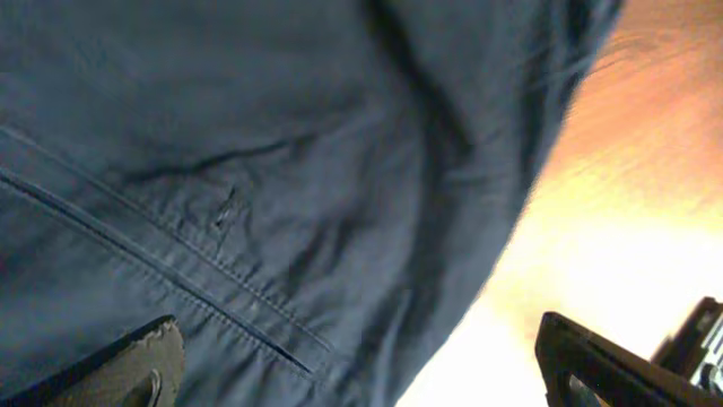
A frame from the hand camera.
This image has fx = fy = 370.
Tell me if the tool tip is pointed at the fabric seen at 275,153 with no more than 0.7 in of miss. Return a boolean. false
